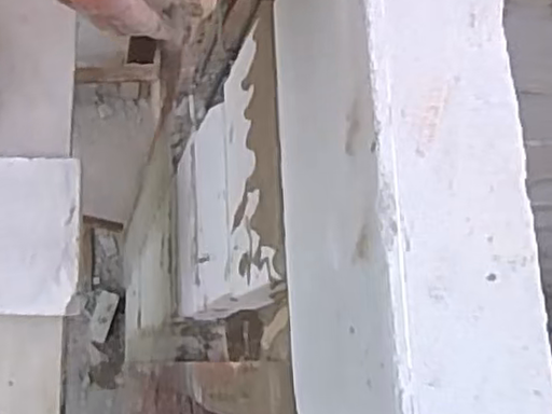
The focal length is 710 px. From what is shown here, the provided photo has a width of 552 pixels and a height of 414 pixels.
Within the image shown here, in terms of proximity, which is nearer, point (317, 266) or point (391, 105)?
point (391, 105)

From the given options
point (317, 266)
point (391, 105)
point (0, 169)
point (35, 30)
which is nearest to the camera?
point (391, 105)

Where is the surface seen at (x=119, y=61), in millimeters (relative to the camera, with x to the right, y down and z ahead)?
(-624, -581, 2794)

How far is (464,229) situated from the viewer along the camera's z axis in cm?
38.9

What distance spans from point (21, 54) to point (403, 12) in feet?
2.328

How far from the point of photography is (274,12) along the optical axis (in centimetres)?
60.7

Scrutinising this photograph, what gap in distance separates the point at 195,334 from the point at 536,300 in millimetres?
824

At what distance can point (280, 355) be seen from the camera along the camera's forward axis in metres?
0.558

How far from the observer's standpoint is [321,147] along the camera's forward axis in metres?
0.479

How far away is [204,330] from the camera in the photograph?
1.157 m

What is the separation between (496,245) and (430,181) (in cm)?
4.3

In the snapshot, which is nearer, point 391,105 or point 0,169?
point 391,105

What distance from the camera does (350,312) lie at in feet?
1.390

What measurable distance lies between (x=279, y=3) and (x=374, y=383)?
13.01 inches

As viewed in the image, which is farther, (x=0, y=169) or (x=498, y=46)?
(x=0, y=169)

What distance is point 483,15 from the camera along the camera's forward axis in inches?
16.51

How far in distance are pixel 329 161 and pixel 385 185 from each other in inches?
3.29

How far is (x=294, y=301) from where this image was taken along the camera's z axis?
1.789 ft

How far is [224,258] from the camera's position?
2.570ft

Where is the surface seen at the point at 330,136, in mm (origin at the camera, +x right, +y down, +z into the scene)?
(30, -43, 461)

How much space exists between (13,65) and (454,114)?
2.422ft

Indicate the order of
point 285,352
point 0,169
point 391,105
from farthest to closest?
point 0,169
point 285,352
point 391,105

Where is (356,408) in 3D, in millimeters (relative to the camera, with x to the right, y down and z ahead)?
(40, 110, 417)
